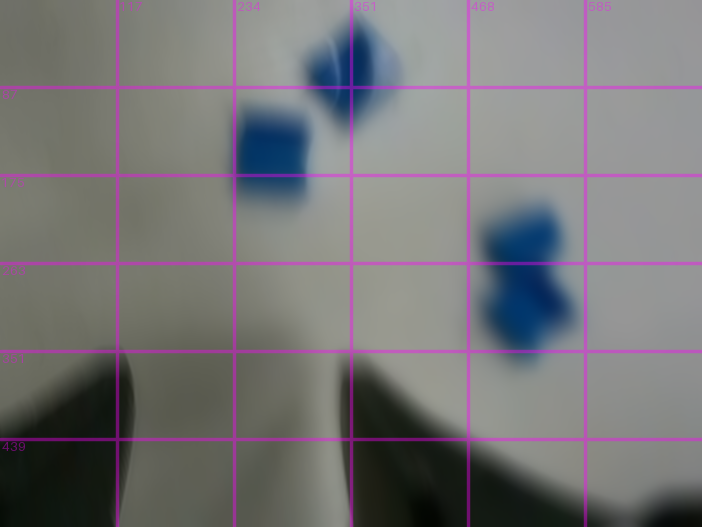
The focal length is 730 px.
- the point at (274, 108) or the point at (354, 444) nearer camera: point at (354, 444)
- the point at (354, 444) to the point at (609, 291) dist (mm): 91
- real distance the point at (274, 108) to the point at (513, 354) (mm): 82
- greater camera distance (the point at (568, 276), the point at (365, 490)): point at (568, 276)
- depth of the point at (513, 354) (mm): 182
